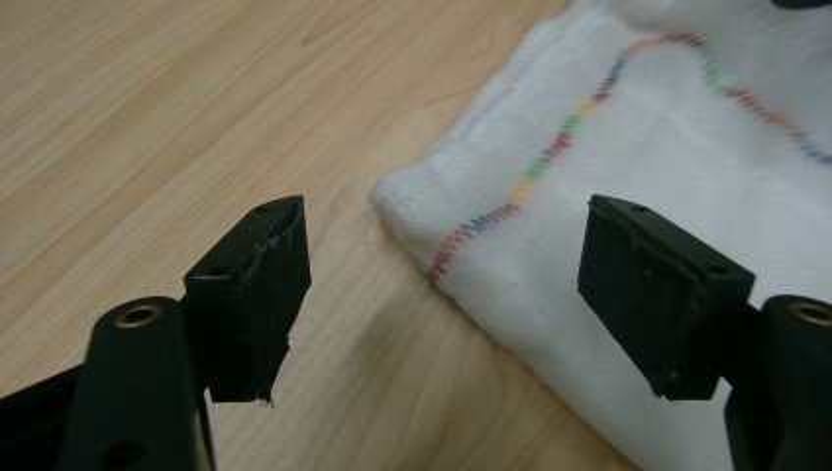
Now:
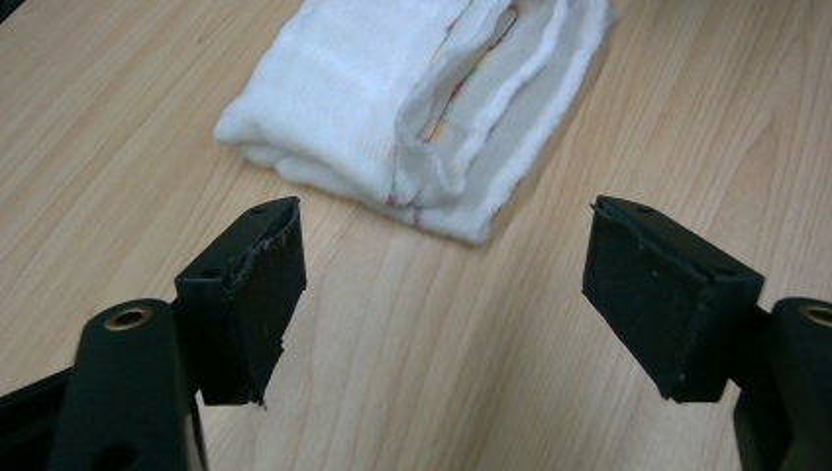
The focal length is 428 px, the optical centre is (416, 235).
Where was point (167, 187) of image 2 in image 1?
hidden
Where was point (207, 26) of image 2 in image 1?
[319, 21]
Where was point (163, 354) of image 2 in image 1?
on the gripper
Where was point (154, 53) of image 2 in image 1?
[235, 43]
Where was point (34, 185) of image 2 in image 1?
[24, 210]
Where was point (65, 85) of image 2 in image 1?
[101, 59]
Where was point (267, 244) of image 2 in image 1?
on the gripper
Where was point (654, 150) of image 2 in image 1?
out of view
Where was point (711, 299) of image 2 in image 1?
on the gripper
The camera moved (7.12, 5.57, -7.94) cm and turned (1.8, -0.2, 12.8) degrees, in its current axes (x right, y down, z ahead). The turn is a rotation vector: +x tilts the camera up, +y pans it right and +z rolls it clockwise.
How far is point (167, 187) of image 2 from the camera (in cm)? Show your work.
In image 1: hidden, so can't triangulate
Estimated depth ≈ 21.6 cm
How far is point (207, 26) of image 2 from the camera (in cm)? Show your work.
In image 1: (319, 21)
Lens distortion: small
Without the rotation = (319, 21) rotated by (-1.8, 0.2, -12.8) degrees = (279, 64)
Disparity in x = 279 − 207 = 72 px
Pixels from centre = 279 − 416 = -137 px
Depth = (focal length × move right − pixels from centre × move ahead) / disparity = (428 × 7.12 − (-137) × (-7.94)) / 72 = (3047.36 − 1087.78) / 72 = 1959.58 / 72 = 27.2 cm
